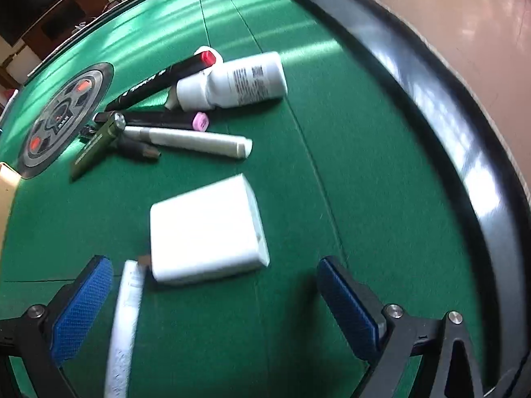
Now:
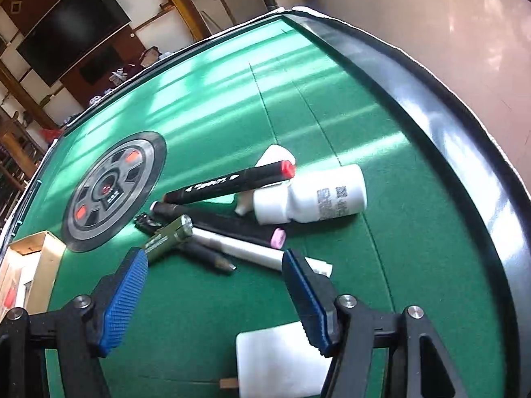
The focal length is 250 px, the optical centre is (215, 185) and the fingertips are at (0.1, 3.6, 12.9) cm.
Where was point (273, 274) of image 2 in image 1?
[196, 157]
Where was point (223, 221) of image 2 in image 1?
[153, 115]
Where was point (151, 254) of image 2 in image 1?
[89, 155]
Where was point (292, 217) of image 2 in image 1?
[214, 102]
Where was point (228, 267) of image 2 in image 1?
[154, 154]
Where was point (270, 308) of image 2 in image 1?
[191, 186]
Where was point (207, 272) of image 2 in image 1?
[137, 163]
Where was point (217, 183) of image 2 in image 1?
[148, 82]
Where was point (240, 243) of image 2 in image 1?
[166, 130]
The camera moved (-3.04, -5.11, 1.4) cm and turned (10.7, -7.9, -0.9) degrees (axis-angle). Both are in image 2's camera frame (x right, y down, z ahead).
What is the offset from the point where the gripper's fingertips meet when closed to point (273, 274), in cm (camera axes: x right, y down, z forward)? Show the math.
Match in image 1: (196, 157)
Lens distortion: too large to triangulate
Estimated depth ≈ 16.8 cm
Right of the camera ≈ 4.2 cm
Down from the camera ≈ 6.5 cm
From the fingertips = (right, down, depth) − fingertips = (4.2, 6.5, 16.8) − (0.1, 3.6, 12.9) = (4.1, 2.9, 3.9) cm
Between the fingers? no
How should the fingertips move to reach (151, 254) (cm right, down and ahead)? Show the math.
Match in image 1: (89, 155)
Lens distortion: too large to triangulate
Estimated depth ≈ 21.4 cm
Right of the camera ≈ -5.8 cm
Down from the camera ≈ 6.3 cm
From the fingertips = (right, down, depth) − fingertips = (-5.8, 6.3, 21.4) − (0.1, 3.6, 12.9) = (-5.9, 2.7, 8.5) cm
Between the fingers? no
